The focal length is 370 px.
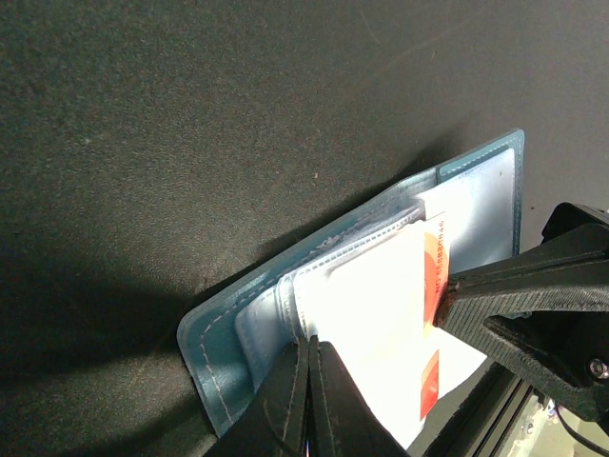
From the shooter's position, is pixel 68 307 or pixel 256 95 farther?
pixel 256 95

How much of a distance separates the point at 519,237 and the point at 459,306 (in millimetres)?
70

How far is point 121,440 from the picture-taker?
0.07 metres

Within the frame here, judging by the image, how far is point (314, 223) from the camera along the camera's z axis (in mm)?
102

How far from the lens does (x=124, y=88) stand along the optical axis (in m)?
0.06

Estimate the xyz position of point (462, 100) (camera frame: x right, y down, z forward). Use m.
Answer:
(0.065, -0.054, 0.153)

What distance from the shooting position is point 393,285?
113mm

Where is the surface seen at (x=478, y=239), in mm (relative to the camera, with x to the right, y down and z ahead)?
(69, 3, 149)

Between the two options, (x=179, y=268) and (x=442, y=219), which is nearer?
(x=179, y=268)

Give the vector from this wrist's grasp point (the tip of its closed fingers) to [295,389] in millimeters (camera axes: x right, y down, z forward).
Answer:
(-2, -4, -27)

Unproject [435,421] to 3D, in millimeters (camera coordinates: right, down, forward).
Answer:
(67, 98, 192)

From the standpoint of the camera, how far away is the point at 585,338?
0.456 ft

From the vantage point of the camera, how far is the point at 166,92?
0.225 feet

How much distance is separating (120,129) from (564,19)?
0.29 m

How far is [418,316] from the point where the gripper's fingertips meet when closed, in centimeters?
4.8

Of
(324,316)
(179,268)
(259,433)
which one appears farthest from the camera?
(324,316)

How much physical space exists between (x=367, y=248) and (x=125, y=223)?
0.06 metres

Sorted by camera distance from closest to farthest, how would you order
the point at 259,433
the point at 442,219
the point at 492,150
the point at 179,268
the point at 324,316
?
the point at 259,433 → the point at 179,268 → the point at 324,316 → the point at 442,219 → the point at 492,150

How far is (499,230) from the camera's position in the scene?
160 millimetres

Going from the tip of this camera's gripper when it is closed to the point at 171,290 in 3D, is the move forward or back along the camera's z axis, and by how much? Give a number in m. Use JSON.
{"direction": "back", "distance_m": 0.020}

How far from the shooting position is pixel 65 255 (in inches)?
2.40

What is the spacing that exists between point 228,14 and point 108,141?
36 mm

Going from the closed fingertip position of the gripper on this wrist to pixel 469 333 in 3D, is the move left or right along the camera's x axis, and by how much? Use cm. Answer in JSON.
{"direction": "right", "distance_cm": 5.7}

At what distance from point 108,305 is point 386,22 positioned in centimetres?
10.6

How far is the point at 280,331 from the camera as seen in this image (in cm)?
9.1

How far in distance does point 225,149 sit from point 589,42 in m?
0.35

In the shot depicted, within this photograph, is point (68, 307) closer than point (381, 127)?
Yes
